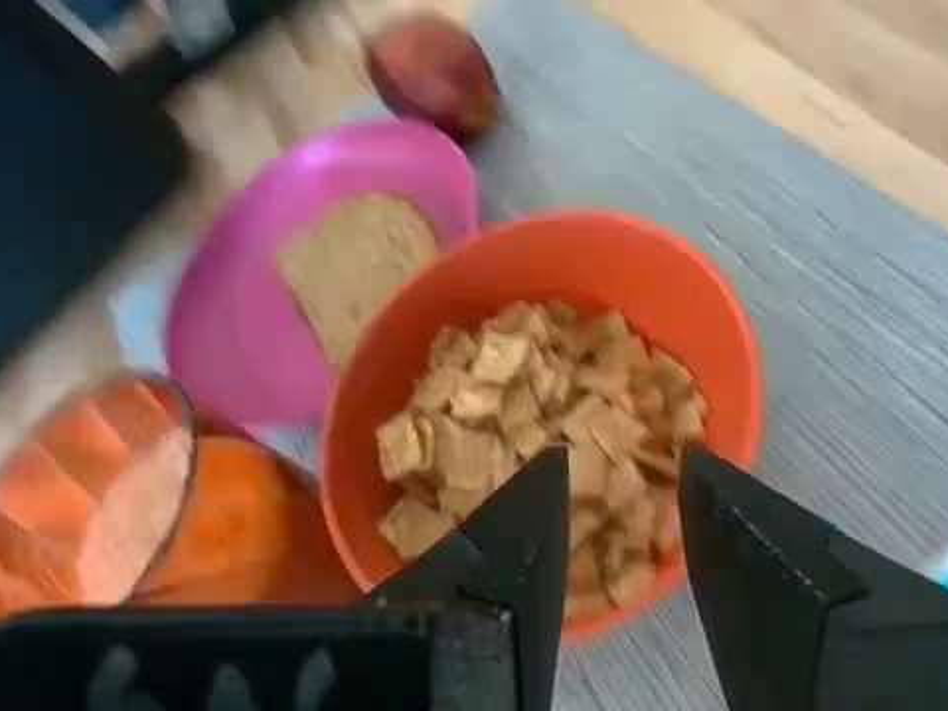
- left or right to line up w/ the toast located at x=356, y=257?
- Left.
- what is distance of the toast located at x=356, y=257 to the camera
- 13.0 inches.
